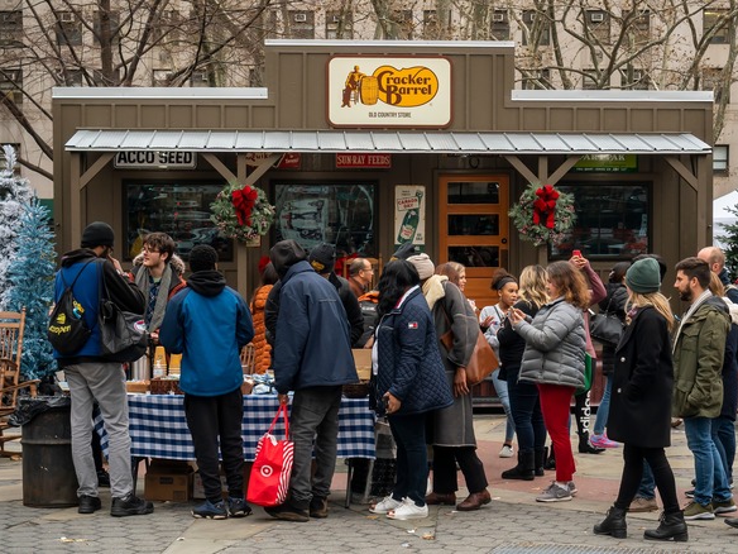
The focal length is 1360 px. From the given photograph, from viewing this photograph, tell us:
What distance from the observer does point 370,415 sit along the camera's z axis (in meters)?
9.70

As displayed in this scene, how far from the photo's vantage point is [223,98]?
18.7m

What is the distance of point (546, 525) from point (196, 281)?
2.87 meters

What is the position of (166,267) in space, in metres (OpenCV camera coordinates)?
(-1.70, -0.08, 11.37)

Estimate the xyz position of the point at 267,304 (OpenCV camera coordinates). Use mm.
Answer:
(-716, 191, 9555)

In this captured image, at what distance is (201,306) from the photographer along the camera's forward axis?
9.15 metres

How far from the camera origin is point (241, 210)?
59.5 ft

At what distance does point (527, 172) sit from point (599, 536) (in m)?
10.1

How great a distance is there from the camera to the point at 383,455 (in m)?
9.94

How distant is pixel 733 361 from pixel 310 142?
31.9ft

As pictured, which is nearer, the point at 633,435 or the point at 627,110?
the point at 633,435

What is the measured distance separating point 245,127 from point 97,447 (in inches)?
359

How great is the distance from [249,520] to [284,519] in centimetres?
25

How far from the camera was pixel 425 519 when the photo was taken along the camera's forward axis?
366 inches

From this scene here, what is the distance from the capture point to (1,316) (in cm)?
1386

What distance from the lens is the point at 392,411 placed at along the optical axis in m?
9.01

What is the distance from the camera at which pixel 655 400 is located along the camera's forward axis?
8.59m

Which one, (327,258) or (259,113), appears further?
(259,113)

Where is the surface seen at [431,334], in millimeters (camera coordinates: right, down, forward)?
(423, 389, 9168)

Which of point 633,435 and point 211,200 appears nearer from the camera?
point 633,435

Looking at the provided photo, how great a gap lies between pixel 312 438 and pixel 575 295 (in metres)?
2.31
